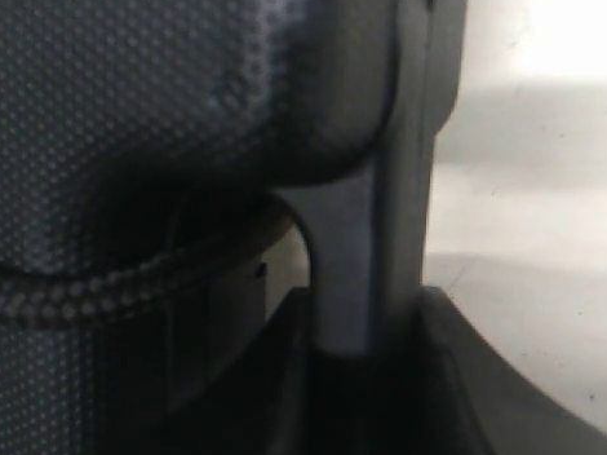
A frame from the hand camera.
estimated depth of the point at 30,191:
8.4 centimeters
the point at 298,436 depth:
7.0 centimeters
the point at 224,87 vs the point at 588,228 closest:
the point at 224,87
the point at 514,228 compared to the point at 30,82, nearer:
the point at 30,82
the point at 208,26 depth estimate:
7.2 centimeters
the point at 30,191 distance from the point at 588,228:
11.9 centimeters
